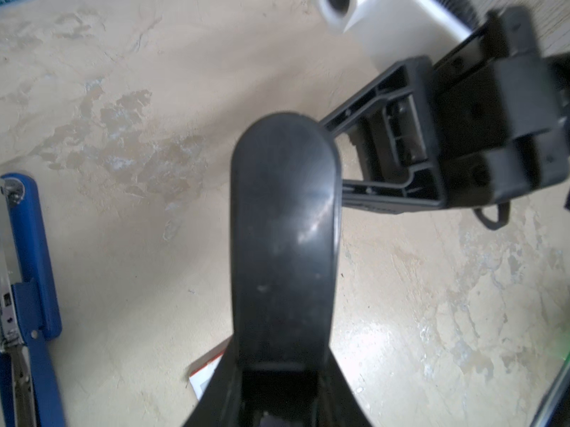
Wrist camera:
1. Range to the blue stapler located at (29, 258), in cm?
Somewhere near 20.6cm.
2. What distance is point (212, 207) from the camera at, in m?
About 0.254m from the camera.
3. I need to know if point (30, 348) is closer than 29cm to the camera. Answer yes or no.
yes
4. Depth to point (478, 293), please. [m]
The depth is 0.286m.
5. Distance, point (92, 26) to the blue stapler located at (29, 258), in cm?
Looks like 26.9cm.
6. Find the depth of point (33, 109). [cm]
24.5cm.
